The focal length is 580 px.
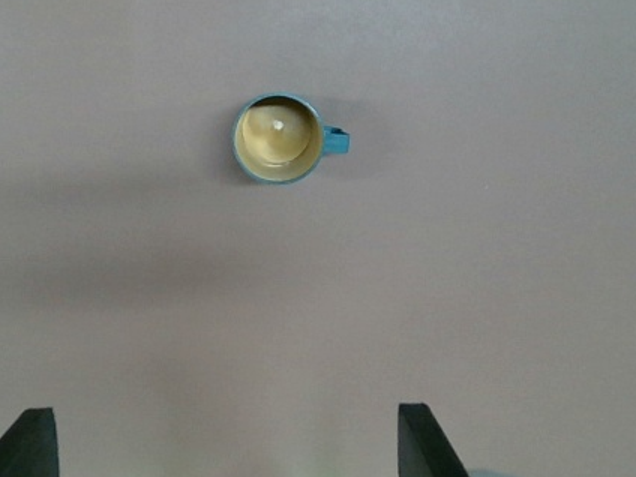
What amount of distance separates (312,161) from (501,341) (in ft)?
1.01

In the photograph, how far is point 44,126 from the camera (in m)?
0.58

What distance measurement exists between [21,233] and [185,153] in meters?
0.20

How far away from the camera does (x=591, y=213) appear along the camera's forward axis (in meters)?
0.65

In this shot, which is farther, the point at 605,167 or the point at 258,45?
the point at 605,167

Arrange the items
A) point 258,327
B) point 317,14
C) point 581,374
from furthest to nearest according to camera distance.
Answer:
point 581,374, point 258,327, point 317,14

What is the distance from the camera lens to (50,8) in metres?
0.55

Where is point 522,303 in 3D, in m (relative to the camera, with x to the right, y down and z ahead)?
(0.227, 0.072, 0.673)

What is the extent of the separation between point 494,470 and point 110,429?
1.518ft

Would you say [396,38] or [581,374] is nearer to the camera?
[396,38]

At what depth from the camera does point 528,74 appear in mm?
603

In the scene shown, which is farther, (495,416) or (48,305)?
(495,416)

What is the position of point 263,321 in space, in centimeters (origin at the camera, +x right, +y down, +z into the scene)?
(-6.3, 9.3, 65.9)

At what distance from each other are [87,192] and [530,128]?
47.2 centimetres

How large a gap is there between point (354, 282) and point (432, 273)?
0.283ft

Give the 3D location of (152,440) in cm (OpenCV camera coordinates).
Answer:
(-19.9, 24.1, 69.1)

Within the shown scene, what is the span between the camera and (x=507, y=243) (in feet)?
2.14

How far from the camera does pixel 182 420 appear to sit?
0.69 m

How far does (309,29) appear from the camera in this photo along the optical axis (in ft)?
1.89

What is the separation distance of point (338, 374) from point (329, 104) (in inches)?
12.08

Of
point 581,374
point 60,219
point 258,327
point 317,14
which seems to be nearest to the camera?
point 317,14

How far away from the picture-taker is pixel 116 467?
699 millimetres

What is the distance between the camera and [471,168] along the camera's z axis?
0.63 metres
